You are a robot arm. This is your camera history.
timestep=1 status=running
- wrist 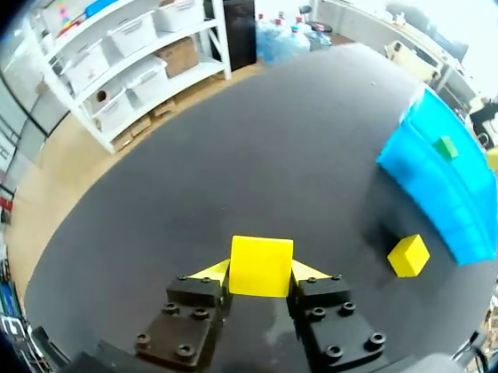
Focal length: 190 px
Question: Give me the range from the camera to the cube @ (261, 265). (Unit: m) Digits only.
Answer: 0.096

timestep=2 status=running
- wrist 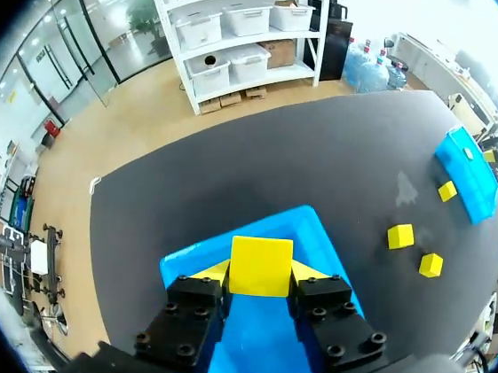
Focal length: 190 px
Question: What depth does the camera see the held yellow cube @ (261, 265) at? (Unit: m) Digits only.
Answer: 0.097

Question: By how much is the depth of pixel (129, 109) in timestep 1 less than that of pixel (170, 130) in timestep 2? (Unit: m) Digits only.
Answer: 0.402

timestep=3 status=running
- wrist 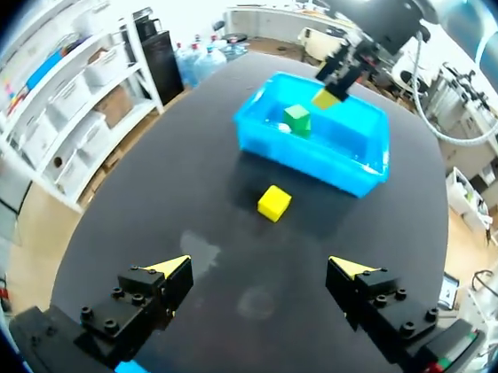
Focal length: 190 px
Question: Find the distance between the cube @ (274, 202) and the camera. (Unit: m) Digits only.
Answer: 0.233

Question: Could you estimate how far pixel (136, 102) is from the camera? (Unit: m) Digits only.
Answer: 1.343

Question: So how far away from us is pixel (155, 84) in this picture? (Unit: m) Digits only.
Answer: 1.268

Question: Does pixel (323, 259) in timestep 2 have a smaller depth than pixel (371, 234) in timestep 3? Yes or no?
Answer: Yes.

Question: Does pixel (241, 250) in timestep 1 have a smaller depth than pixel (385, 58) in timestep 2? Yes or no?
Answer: Yes.

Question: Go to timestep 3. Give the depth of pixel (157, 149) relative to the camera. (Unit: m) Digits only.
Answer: 0.324

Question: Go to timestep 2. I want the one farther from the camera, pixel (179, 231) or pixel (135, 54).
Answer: pixel (135, 54)

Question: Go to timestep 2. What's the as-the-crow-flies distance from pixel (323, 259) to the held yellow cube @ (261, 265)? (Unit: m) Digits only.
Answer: 0.108

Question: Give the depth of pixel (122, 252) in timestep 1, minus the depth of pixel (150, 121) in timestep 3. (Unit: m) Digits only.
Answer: -1.248

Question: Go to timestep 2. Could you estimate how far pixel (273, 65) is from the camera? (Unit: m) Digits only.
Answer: 1.374

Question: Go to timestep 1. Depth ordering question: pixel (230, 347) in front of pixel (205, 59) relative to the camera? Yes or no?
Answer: Yes.

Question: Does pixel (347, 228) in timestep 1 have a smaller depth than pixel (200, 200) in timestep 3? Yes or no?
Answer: Yes.

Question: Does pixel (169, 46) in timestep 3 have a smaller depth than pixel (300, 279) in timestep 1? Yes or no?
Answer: No.

